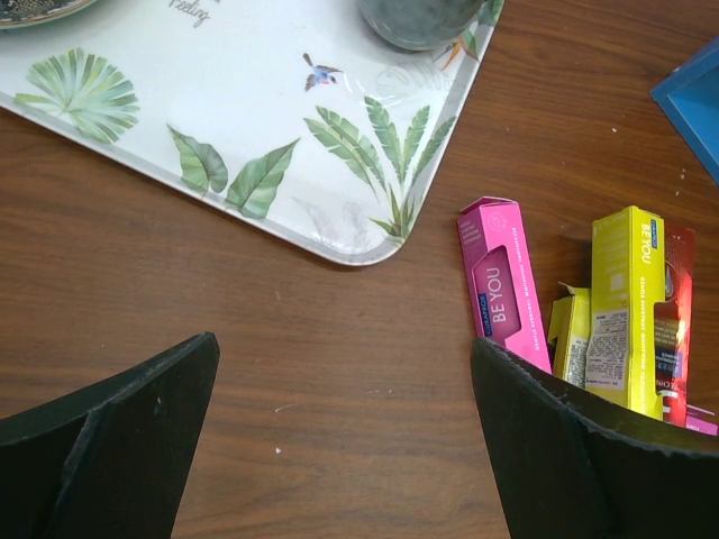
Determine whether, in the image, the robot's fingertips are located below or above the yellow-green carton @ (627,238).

Below.

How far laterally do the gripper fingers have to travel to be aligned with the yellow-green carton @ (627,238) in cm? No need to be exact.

Right: 19 centimeters.

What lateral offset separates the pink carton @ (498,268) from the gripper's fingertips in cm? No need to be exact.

Right: 10 centimeters.

